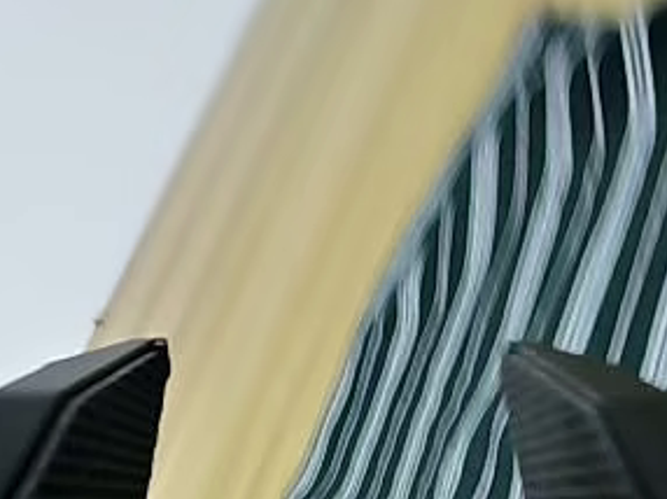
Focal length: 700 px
How far is the point at (476, 176) away from the point at (479, 465), in m? Round it.

Roughly 0.16 m.

In terms of depth, which comes first from the camera: the point at (131, 64) or the point at (444, 178)?

The point at (444, 178).

Tell me the distance from the camera to the point at (476, 176). Give it in m. Round it.

Roughly 0.38 m.

Depth-wise, which is further back, the point at (537, 211) or the point at (33, 213)?

The point at (33, 213).

Find the depth of the point at (479, 465). Give it in m. Round it.

Roughly 0.28 m.

In this picture, how far from the camera is the point at (260, 388), in m? Round it.

Roughly 0.45 m.

